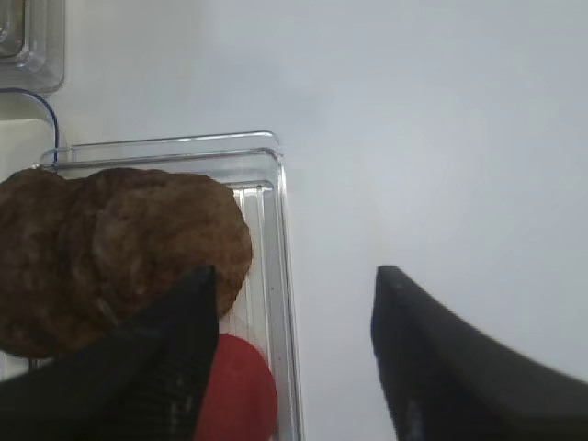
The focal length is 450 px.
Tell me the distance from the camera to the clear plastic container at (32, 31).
25.8 cm or so.
